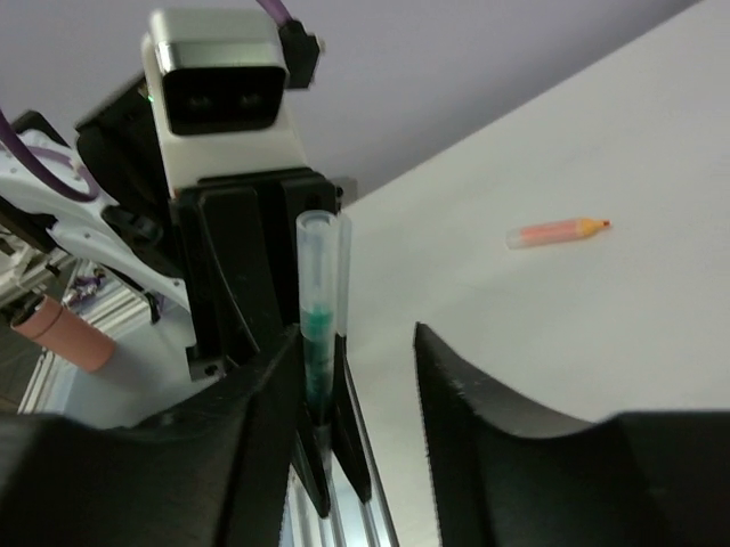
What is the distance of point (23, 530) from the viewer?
0.03m

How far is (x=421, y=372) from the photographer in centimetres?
13.9

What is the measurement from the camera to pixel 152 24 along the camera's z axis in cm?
14.2

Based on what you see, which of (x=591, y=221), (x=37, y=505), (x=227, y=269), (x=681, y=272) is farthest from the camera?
(x=591, y=221)

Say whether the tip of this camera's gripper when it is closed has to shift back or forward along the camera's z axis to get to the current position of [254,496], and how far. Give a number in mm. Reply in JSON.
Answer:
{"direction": "back", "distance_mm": 63}

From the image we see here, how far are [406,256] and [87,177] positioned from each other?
1.173ft

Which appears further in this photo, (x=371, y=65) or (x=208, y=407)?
(x=371, y=65)

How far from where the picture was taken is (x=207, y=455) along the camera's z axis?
6.1 centimetres

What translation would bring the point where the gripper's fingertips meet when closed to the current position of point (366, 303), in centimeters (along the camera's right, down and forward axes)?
(0.6, 1.5, 40.0)

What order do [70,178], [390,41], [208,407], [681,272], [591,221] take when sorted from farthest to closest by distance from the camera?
[390,41] > [591,221] > [681,272] > [70,178] > [208,407]

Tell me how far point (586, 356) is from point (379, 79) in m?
0.48

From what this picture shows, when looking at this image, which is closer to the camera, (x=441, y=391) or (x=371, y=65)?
(x=441, y=391)

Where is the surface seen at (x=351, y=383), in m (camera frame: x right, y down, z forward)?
(-0.012, 0.117, 0.478)

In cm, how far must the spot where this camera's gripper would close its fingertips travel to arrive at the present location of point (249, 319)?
4.5

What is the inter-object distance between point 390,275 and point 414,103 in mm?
301

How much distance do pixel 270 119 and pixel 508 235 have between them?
389 millimetres

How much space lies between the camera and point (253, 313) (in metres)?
0.17

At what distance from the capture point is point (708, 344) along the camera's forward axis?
34.6cm

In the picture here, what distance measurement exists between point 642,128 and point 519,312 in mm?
291

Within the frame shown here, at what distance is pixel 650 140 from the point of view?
51.0cm

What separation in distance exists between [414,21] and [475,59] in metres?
0.12

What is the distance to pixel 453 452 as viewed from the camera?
0.09 m

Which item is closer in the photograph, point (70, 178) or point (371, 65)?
point (70, 178)

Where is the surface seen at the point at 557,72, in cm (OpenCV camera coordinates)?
(31.2, -32.6, 71.1)

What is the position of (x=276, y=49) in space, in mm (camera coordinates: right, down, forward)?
(-29, -77, 151)

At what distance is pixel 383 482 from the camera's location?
1.292 ft

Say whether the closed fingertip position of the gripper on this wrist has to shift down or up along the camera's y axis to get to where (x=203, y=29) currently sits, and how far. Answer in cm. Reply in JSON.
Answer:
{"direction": "up", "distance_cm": 10.0}
